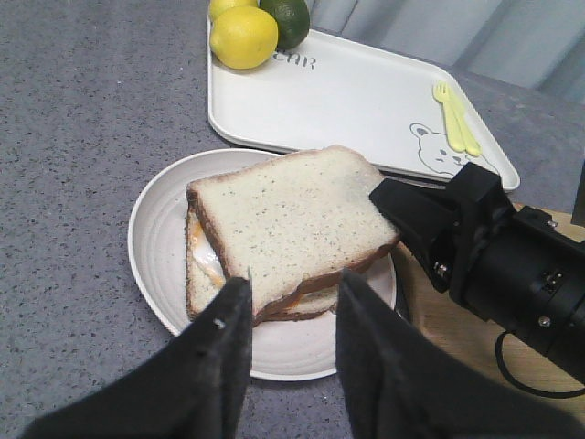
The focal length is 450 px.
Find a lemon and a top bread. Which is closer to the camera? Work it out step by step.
Lemon: at (244, 32), depth ≈ 46.7 cm
Top bread: at (289, 219), depth ≈ 30.3 cm
Depths: 30.3 < 46.7
Closer: top bread
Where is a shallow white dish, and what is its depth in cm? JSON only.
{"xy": [291, 351], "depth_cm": 29.7}
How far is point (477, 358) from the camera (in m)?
0.330
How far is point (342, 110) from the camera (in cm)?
52.6
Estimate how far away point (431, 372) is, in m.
0.073
